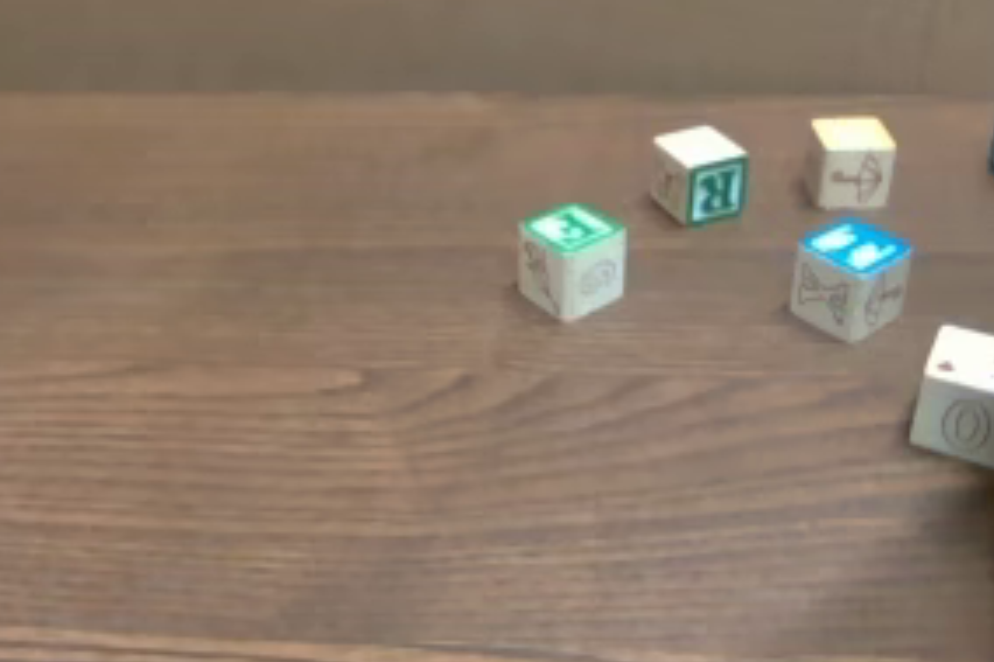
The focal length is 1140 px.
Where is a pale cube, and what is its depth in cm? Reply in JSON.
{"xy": [978, 383], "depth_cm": 34.2}
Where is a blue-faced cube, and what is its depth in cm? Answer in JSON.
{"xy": [852, 260], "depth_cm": 40.3}
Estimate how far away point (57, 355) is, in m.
0.42
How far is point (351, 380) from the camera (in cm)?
40.1
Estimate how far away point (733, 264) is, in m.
0.46
